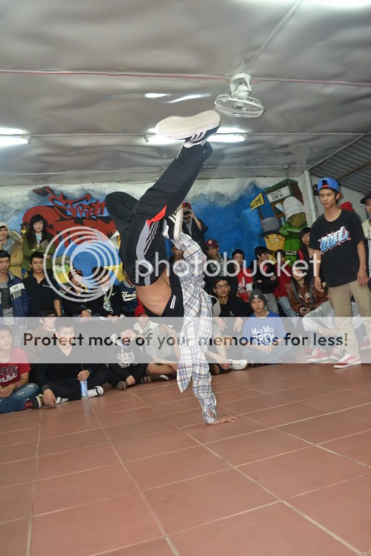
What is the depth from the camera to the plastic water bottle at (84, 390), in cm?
466.4
